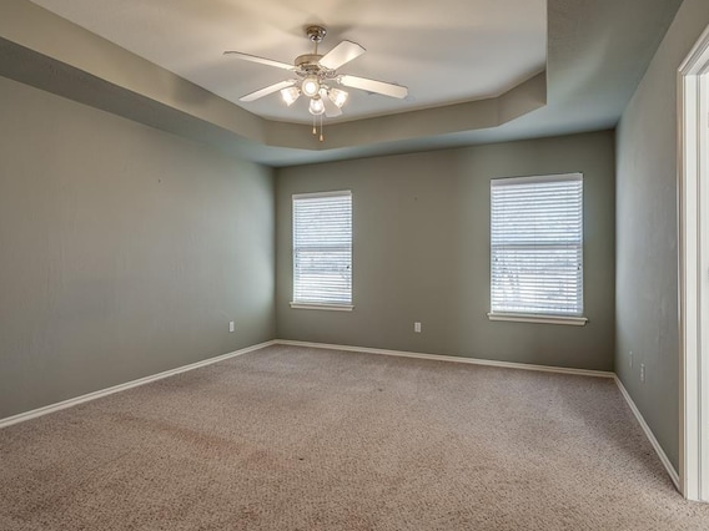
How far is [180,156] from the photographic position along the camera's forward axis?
4.51m

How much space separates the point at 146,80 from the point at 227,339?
3.00 m

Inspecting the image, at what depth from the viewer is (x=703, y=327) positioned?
1976mm

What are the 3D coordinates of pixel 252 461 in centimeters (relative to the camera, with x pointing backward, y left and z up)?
(-247, 61, -117)

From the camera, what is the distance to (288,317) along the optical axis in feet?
19.5

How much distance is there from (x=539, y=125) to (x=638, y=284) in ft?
6.01

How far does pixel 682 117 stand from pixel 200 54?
10.4 ft

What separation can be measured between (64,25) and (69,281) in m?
1.91

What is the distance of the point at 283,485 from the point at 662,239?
2579mm

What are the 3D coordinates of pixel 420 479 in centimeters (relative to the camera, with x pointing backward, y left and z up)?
(-225, -36, -117)

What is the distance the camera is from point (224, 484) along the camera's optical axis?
221 centimetres

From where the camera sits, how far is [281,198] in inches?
235

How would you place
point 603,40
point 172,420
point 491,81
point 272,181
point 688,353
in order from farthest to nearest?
point 272,181, point 491,81, point 172,420, point 603,40, point 688,353

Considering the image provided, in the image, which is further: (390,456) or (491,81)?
(491,81)

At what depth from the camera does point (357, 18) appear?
2.70 meters

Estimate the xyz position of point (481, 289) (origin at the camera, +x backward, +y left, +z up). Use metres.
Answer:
(-4.77, -1.46, -0.28)

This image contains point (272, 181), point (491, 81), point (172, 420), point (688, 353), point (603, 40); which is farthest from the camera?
point (272, 181)

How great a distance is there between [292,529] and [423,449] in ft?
3.47

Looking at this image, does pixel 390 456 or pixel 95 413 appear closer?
pixel 390 456

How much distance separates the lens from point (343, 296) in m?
5.58

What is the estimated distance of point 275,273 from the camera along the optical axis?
602 cm

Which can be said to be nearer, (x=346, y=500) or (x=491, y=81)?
(x=346, y=500)

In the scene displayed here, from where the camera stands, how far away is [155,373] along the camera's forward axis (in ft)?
13.9
